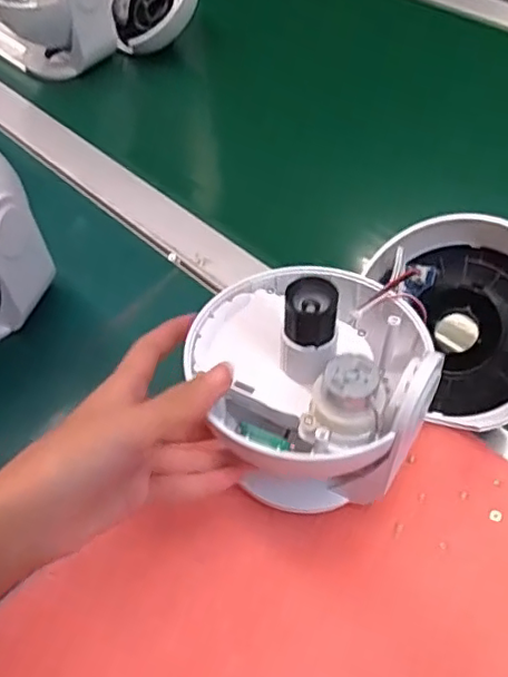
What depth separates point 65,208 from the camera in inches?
20.82

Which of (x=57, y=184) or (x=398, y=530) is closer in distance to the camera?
(x=398, y=530)

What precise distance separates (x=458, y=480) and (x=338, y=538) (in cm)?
7.5

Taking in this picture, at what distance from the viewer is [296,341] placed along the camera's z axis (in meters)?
0.289

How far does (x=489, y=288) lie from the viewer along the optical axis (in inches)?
14.69

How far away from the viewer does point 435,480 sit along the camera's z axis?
13.66 inches

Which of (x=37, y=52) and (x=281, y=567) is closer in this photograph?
(x=281, y=567)

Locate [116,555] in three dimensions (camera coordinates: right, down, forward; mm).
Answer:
(-73, 115, 329)

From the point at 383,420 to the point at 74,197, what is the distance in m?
0.365

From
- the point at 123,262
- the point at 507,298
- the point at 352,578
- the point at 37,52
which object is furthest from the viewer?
the point at 37,52

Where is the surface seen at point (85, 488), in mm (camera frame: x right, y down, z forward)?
(-72, 65, 269)

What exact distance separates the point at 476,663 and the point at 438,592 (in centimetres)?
3.6

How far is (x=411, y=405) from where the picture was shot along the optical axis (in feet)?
0.890

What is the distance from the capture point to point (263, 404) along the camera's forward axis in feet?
0.983

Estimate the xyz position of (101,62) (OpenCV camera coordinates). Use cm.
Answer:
(-15.7, -28.1, 68.3)

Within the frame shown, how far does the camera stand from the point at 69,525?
27.0cm

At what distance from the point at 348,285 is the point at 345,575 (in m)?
0.152

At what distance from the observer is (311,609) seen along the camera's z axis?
1.012ft

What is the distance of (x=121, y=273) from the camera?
51.5 cm

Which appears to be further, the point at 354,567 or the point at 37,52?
the point at 37,52

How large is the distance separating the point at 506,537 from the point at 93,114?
601 millimetres

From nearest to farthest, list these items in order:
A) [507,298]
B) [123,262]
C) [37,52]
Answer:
[507,298] → [123,262] → [37,52]

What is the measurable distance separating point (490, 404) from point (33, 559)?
25.5 centimetres
